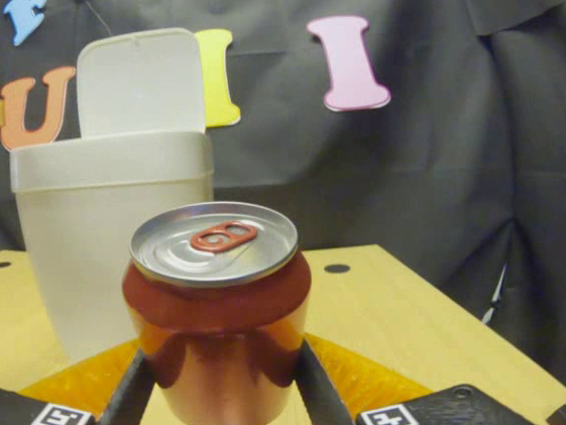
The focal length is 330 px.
From this vantage point, how far off is the can at [216, 312]? about 3.3 inches
How far does the camera sit from the tabletop at [416, 328]? about 15.7 inches
Could you tell me how far apart the tabletop at [416, 328] and the can at [216, 312] really are? about 16.0 inches
Identify whichever of the spot at [320, 389] and the spot at [96, 220] lies farther from the camera. the spot at [96, 220]
So which is further, the spot at [342, 36] or the spot at [91, 148]? the spot at [342, 36]
Is it the spot at [264, 119] or the spot at [245, 413] that's farther from the camera? the spot at [264, 119]
From this vantage point, how far off is the spot at [28, 44]? about 27.6 inches
